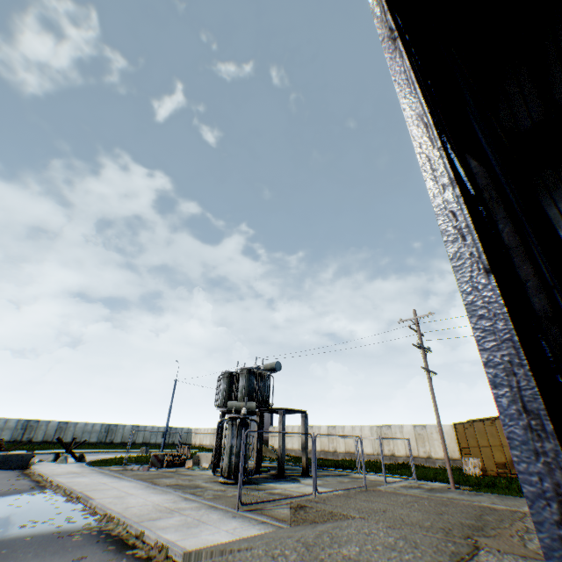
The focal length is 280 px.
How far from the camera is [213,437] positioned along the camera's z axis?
51.4m

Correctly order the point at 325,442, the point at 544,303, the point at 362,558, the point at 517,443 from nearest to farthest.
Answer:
the point at 517,443
the point at 362,558
the point at 544,303
the point at 325,442

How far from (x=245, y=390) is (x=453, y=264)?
20668mm

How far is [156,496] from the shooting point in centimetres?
1009

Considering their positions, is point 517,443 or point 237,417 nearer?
point 517,443

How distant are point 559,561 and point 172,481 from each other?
16.1m

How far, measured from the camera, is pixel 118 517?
7.59 meters

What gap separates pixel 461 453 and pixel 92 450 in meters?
41.1

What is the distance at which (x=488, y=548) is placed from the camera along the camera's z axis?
4.50 metres

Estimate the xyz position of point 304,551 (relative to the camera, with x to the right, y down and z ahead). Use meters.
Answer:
(0.34, 3.99, 4.15)

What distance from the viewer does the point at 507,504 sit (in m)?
7.91

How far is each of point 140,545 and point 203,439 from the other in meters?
54.5

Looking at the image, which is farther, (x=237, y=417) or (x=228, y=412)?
(x=228, y=412)

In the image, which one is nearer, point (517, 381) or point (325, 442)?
point (517, 381)

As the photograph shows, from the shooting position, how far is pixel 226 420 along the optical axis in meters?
15.1

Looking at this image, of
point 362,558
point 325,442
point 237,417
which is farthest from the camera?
point 325,442

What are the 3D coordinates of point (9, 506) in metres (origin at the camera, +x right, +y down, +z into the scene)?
(-8.73, 7.23, 9.02)

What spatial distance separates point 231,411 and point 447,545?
14.3 m

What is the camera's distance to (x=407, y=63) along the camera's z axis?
11.0 ft

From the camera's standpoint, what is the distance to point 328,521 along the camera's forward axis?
21.5 ft

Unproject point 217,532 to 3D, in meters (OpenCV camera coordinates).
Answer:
(-1.47, 5.83, 6.51)

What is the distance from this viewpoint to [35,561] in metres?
5.27

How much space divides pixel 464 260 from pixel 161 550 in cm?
772
